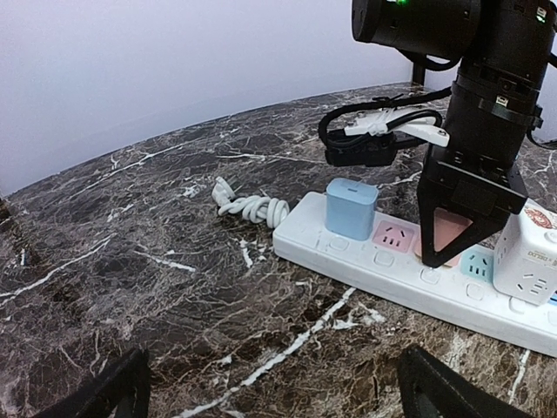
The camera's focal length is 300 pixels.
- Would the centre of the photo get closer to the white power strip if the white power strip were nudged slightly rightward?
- No.
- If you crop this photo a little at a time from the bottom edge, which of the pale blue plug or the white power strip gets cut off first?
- The white power strip.
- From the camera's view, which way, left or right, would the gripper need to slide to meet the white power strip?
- Right.
